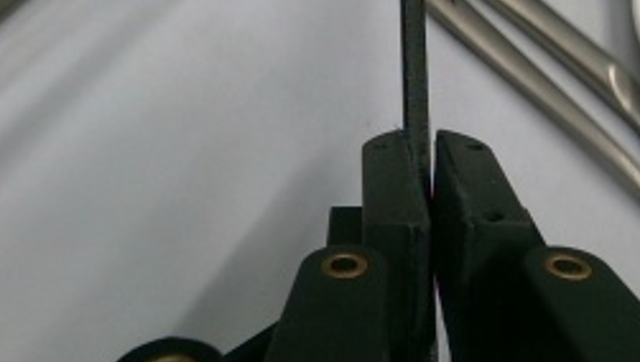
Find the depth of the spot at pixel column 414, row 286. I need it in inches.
3.0 in.
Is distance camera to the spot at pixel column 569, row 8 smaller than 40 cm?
Yes.
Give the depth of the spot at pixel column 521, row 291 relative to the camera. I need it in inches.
2.6 in.
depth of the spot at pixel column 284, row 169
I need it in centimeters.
14.3 cm.
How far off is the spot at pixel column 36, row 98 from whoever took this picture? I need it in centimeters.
14.7 cm.
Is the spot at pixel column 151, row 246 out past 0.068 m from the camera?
Yes.
